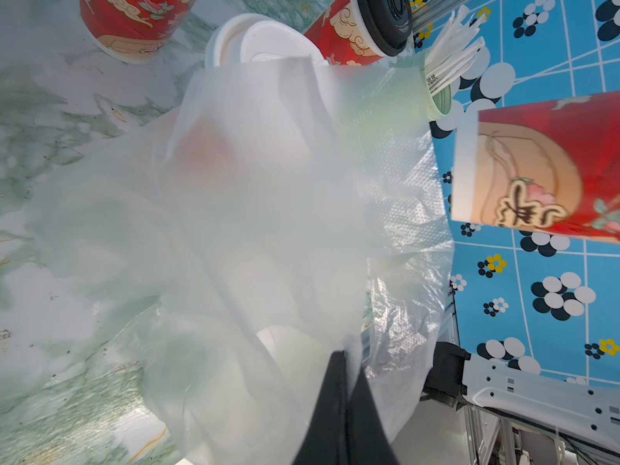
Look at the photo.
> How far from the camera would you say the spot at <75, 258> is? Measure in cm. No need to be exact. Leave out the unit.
24
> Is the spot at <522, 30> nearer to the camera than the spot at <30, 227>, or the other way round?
spot at <30, 227>
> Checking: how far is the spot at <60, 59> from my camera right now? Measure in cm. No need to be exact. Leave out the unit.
24
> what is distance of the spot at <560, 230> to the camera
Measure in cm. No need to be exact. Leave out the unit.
10
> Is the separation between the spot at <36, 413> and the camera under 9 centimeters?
no
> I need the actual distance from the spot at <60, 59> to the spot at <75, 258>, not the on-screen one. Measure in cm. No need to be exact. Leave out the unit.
16
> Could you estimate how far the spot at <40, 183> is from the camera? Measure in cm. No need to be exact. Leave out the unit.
23
